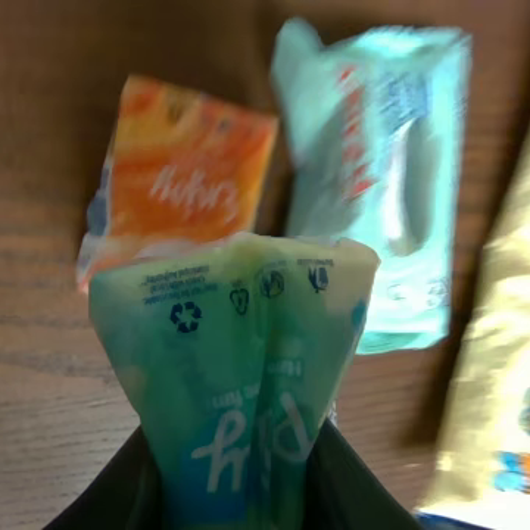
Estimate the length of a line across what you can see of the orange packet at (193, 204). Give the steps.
Actual span ≈ 5.2 cm
Opposite edges: (101, 180), (254, 220)
Span in the image = √((254 - 101)² + (220 - 180)²) = 158 px
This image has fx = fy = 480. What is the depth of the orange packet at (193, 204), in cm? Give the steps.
Depth = focal length · actual span / span in the image = 480 · 5.2 / 158 = 15.8 cm
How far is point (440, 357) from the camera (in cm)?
21.0
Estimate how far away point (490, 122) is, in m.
0.209
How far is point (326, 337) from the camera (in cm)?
7.3
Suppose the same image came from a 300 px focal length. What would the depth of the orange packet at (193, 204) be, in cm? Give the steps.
Depth = focal length · actual span / span in the image = 300 · 5.2 / 158 = 9.9 cm
